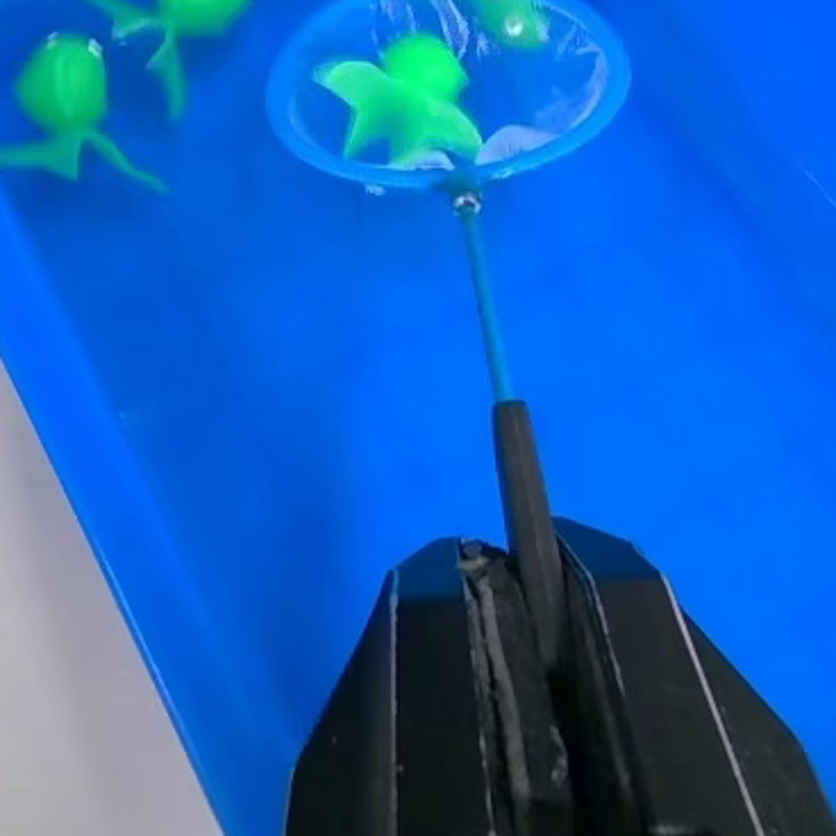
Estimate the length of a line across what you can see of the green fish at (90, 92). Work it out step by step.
Real span ≈ 2.9 cm
Edges: (76, 177), (99, 45)
Span in the image = √((99 − 76)² + (177 − 45)²) = 134 px
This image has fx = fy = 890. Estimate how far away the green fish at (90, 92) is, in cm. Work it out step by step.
Depth = focal length × real span ÷ span in the image = 890 × 2.9 ÷ 134 = 19.3 cm
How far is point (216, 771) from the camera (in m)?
0.107
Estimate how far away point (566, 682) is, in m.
0.071
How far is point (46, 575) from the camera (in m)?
0.174
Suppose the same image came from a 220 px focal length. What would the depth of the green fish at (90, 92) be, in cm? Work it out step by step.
Depth = focal length × real span ÷ span in the image = 220 × 2.9 ÷ 134 = 4.8 cm
